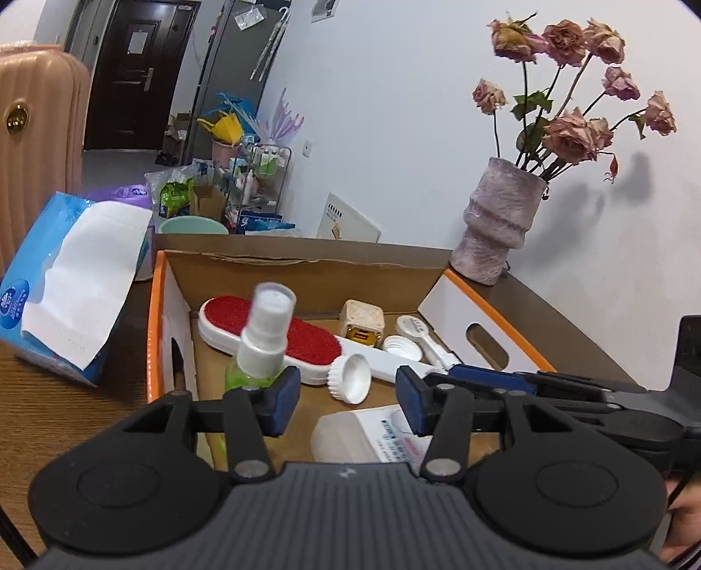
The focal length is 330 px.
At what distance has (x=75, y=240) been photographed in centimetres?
17.3

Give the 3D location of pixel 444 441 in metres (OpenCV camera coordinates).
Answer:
(0.022, 0.035, 0.070)

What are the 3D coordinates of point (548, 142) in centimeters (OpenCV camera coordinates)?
(27.9, -21.1, 36.2)

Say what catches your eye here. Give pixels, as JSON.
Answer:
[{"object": "wooden table", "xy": [52, 407]}]

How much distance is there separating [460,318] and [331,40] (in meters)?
1.865

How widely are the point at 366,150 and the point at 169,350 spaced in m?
1.285

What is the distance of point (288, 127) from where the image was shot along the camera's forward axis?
74.78 inches

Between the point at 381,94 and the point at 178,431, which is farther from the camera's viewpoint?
the point at 381,94

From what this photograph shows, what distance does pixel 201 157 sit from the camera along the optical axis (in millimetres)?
2464

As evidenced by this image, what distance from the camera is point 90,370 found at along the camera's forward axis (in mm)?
167

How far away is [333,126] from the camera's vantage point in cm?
148.0

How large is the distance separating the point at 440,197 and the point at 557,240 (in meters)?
0.420

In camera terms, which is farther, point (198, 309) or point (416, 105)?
point (416, 105)

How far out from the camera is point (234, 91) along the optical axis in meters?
2.250

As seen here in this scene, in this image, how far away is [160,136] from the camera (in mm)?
3447

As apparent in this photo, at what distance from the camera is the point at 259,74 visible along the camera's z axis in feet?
7.388

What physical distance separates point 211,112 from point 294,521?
2764 mm

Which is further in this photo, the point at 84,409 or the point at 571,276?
the point at 571,276
